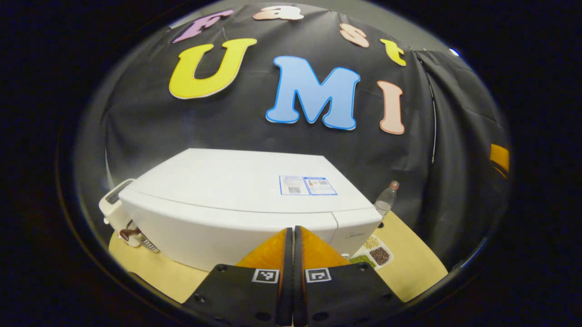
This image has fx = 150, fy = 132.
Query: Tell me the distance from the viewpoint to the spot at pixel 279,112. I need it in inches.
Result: It's 19.0 inches away.
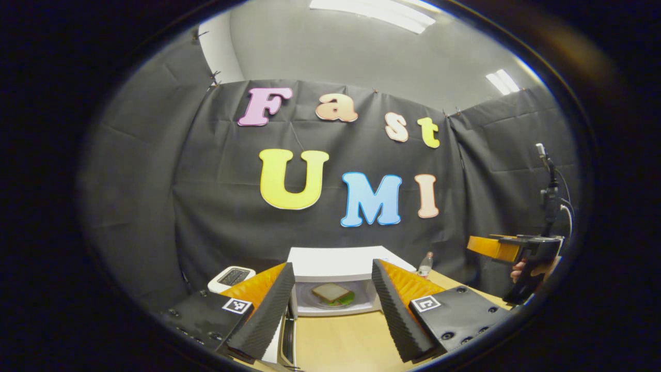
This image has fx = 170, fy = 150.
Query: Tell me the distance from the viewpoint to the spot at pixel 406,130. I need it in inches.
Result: It's 39.7 inches away.
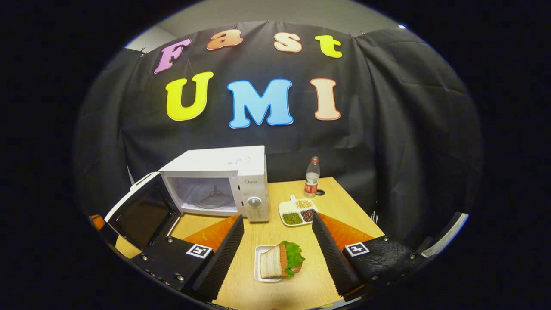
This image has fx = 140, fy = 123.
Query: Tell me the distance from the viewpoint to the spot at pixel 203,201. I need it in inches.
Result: It's 20.3 inches away.
